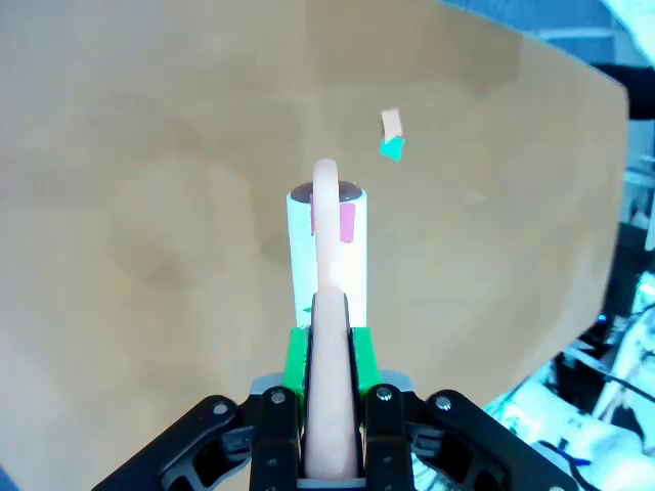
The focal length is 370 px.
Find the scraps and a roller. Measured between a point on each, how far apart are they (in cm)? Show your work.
Scraps: at (392, 138), depth ≈ 32.9 cm
Roller: at (329, 247), depth ≈ 15.7 cm
Offset across the image ≈ 11.8 cm
Depth offset = 32.9 − 15.7 = 17.2 cm
Straight-line distance = √(offset across the image² + depth offset²) = √(11.8² + 17.2²) = 20.9 cm
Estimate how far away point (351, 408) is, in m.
0.107
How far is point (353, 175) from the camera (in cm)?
32.1
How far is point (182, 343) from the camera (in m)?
0.285
